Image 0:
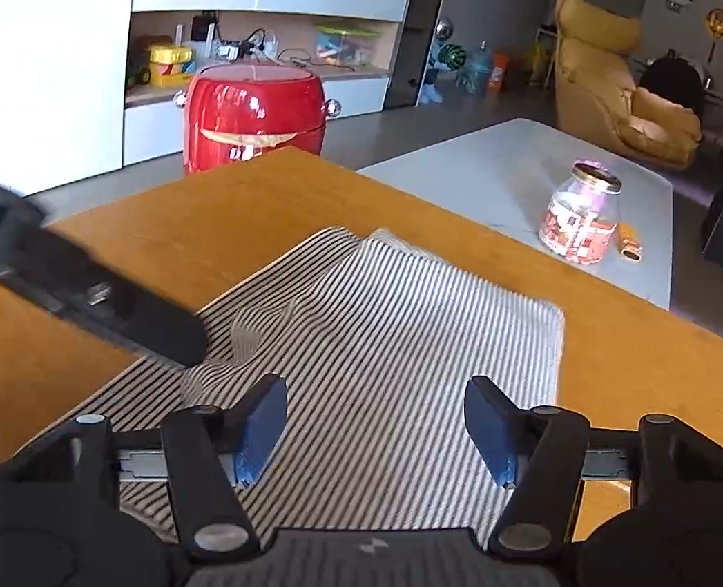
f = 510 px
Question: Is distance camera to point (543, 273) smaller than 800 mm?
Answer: Yes.

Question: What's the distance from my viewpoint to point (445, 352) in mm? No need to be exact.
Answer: 308 mm.

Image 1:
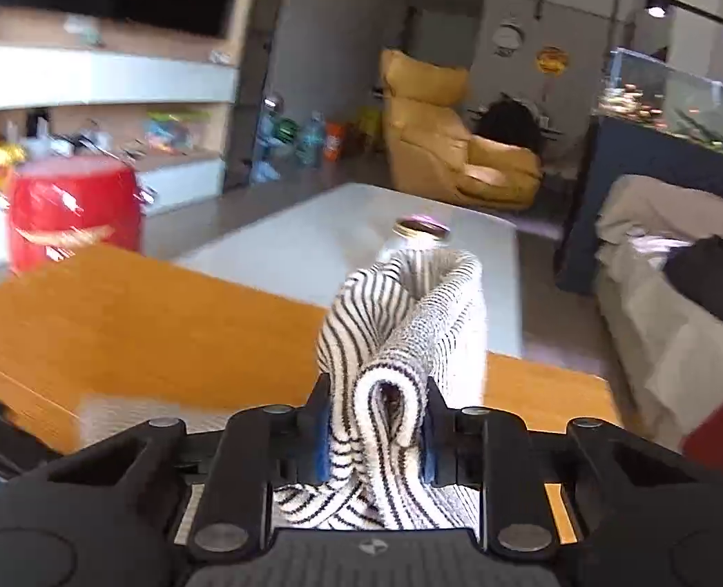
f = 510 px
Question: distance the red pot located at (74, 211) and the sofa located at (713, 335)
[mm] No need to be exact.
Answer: 1260 mm.

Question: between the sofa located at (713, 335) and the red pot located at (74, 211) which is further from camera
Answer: The sofa.

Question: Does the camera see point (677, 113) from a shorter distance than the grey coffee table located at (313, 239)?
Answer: No.

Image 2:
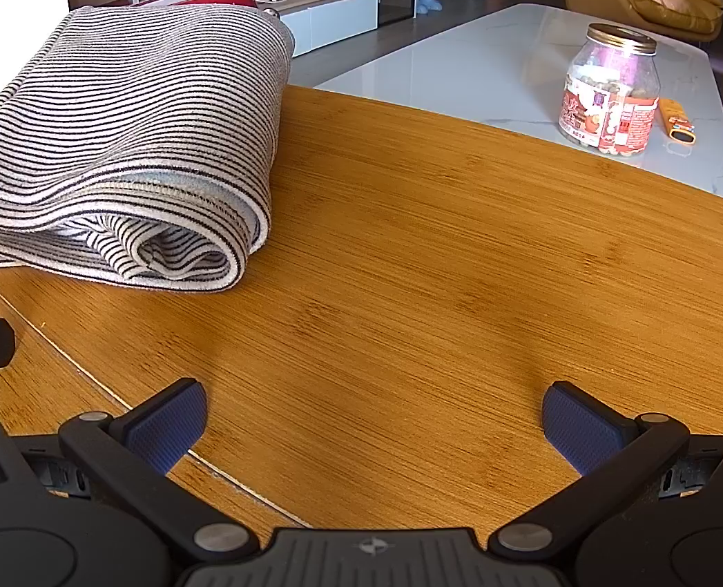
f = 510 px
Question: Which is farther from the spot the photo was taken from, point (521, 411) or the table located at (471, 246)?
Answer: The table located at (471, 246).

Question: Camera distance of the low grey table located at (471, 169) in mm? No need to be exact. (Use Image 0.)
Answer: 1059 mm.

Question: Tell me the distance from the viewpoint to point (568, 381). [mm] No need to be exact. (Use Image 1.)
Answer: 458 mm.

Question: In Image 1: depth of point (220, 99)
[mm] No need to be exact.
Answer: 2583 mm.

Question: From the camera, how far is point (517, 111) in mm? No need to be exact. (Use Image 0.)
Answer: 3738 mm.

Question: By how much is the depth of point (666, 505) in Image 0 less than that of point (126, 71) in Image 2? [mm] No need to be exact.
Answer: 168 mm.

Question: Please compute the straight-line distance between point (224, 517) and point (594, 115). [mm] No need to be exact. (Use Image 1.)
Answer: 2665 mm.

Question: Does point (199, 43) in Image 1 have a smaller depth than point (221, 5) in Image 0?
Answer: No.

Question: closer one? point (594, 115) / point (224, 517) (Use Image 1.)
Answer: Point (224, 517).

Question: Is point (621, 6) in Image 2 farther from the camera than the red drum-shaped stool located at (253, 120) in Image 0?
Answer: Yes.

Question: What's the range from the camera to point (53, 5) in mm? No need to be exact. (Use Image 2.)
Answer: 1111 mm.

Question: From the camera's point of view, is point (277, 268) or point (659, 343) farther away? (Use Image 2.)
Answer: Point (277, 268).

